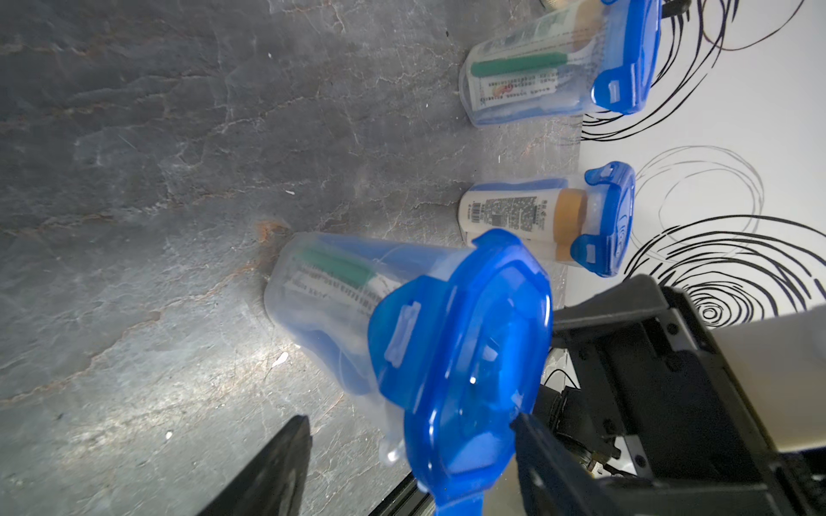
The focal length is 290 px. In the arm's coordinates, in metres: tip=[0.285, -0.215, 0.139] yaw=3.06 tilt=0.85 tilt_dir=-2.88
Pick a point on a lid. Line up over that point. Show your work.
Lid: pixel (460, 357)
Spot straight below the gripper: (410, 424)
Error right in the image ≈ 0.007 m
Error up in the image ≈ 0.025 m
Image right, in the arm's axes = (cos(yaw), sin(yaw)) = (cos(3.06), sin(3.06)) = (-0.997, 0.082)
Image up, in the arm's axes = (-sin(yaw), cos(yaw)) = (-0.082, -0.997)
Move = error right × image right + error up × image up = 0.007 × (-0.997, 0.082) + 0.025 × (-0.082, -0.997) = (-0.009, -0.024) m
New position = tip + move = (0.285, -0.215) + (-0.009, -0.024) = (0.276, -0.239) m
Length of the move = √((-0.009)² + (-0.024)²) = 0.026 m
Lined up to begin with (within 0.02 m)? 0.026 ≥ 0.02, so no
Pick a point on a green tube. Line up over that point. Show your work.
Green tube: pixel (518, 66)
Spot straight below the gripper: (410, 424)
Error right in the image ≈ 0.202 m
Error up in the image ≈ 0.169 m
Image right, in the arm's axes = (cos(yaw), sin(yaw)) = (cos(3.06), sin(3.06)) = (-0.997, 0.082)
Image up, in the arm's axes = (-sin(yaw), cos(yaw)) = (-0.082, -0.997)
Move = error right × image right + error up × image up = 0.202 × (-0.997, 0.082) + 0.169 × (-0.082, -0.997) = (-0.215, -0.152) m
New position = tip + move = (0.285, -0.215) + (-0.215, -0.152) = (0.070, -0.367) m
Length of the move = √((-0.215)² + (-0.152)²) = 0.263 m
Lined up to begin with (within 0.02 m)? 0.263 ≥ 0.02, so no
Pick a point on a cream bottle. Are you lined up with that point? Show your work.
Cream bottle: pixel (514, 215)
Spot straight below the gripper: (410, 424)
Error right in the image ≈ 0.207 m
Error up in the image ≈ 0.051 m
Image right, in the arm's axes = (cos(yaw), sin(yaw)) = (cos(3.06), sin(3.06)) = (-0.997, 0.082)
Image up, in the arm's axes = (-sin(yaw), cos(yaw)) = (-0.082, -0.997)
Move = error right × image right + error up × image up = 0.207 × (-0.997, 0.082) + 0.051 × (-0.082, -0.997) = (-0.211, -0.034) m
New position = tip + move = (0.285, -0.215) + (-0.211, -0.034) = (0.074, -0.249) m
Length of the move = √((-0.211)² + (-0.034)²) = 0.214 m
Lined up (within 0.02 m)? 0.214 ≥ 0.02, so no
